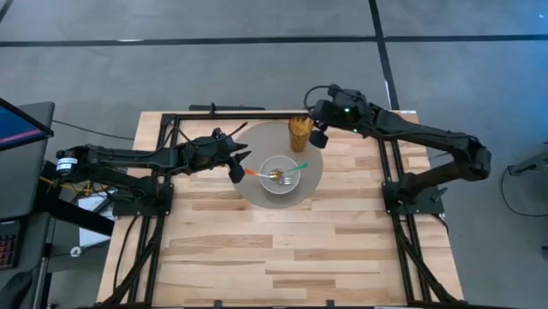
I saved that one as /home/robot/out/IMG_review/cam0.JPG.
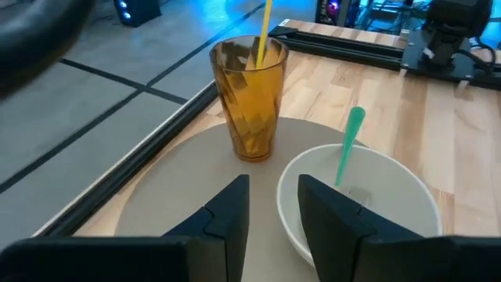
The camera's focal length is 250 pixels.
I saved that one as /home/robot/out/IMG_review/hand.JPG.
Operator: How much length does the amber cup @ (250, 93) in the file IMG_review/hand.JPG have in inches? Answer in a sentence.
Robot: It's 6.3 in long.
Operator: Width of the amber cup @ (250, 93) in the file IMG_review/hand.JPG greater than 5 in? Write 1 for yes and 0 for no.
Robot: 0
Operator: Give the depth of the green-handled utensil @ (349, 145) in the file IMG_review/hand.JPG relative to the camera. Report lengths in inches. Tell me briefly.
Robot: 11.7 in from the camera.
